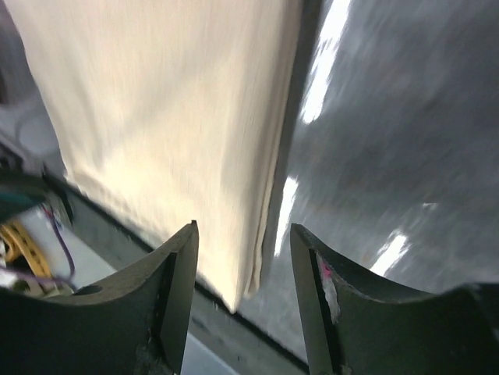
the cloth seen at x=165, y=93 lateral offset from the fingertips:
left by 4.9 cm
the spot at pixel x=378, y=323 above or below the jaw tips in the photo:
below
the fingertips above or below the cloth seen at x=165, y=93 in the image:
below
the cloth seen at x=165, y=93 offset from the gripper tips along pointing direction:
8.8 cm
